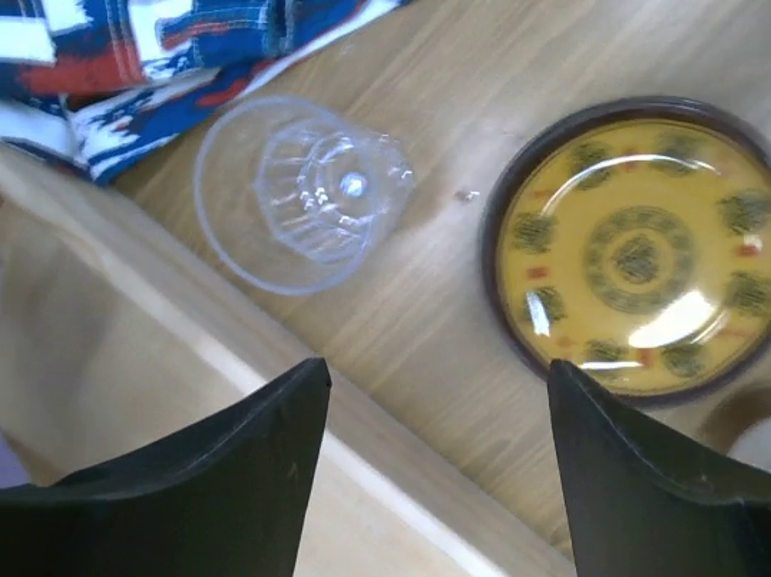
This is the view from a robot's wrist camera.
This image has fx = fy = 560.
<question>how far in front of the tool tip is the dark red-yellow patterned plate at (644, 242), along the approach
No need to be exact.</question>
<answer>Roughly 12 cm</answer>
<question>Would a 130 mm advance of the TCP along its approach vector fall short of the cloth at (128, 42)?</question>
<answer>Yes</answer>
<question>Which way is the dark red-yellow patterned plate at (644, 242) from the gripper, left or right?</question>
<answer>Right</answer>
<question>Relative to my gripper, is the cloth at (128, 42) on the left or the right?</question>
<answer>Left</answer>
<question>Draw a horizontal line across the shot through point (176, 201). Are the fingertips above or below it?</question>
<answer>Below</answer>
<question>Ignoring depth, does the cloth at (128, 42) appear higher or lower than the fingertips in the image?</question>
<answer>Higher</answer>
